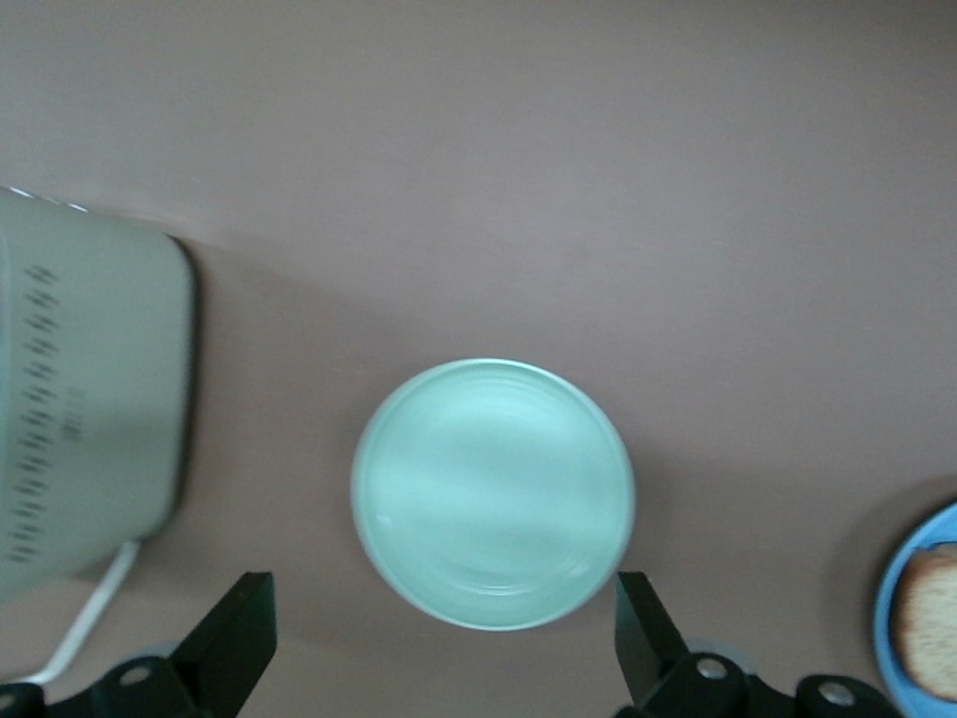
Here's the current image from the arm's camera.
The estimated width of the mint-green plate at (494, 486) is 20.3 cm.
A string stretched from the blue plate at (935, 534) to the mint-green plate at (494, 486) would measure 30.0 cm.
